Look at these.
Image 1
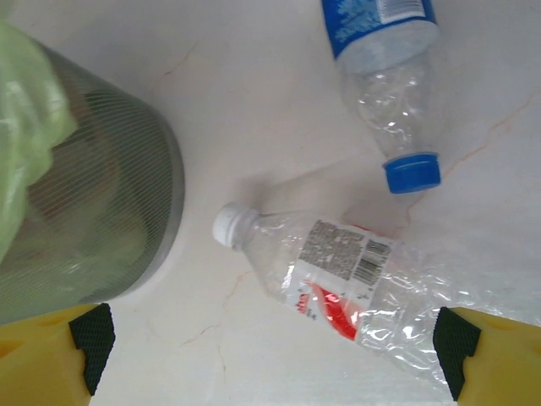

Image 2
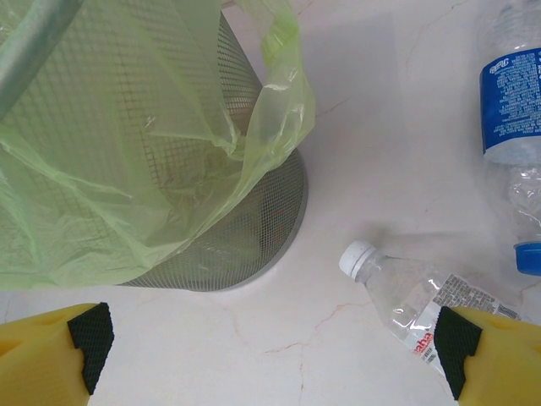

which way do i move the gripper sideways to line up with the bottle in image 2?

Right.

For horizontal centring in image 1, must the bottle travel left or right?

Left.

